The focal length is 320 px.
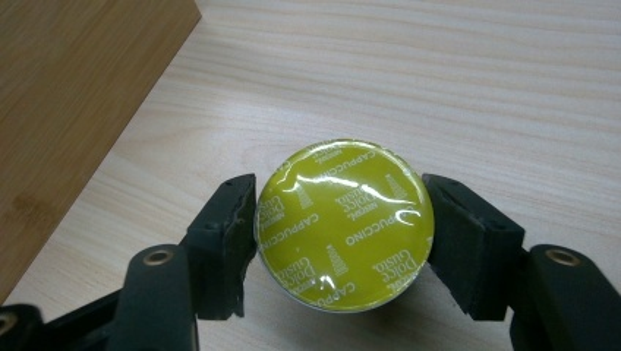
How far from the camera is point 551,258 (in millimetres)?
63

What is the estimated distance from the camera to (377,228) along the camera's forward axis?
0.08 m

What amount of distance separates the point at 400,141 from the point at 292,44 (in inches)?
3.45

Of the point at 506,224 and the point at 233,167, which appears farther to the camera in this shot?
the point at 233,167

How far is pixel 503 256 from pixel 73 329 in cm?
8.8

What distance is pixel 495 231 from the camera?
0.215 ft

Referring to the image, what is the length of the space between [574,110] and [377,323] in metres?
0.12

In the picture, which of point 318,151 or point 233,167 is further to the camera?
point 233,167

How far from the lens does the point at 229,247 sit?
0.07m

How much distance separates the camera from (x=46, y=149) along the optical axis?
13.7cm

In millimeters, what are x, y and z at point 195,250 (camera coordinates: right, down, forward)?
(-24, 16, 68)

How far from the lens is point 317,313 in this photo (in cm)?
11.6

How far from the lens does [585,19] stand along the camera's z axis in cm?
15.9

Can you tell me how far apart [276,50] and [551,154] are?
0.473ft

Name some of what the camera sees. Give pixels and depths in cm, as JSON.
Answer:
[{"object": "yellow-green foil lid", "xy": [344, 223], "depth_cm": 7.9}]

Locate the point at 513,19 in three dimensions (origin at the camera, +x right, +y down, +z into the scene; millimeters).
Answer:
(107, -82, 166)

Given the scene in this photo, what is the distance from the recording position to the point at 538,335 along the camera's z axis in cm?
6.1

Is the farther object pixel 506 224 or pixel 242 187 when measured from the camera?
pixel 242 187
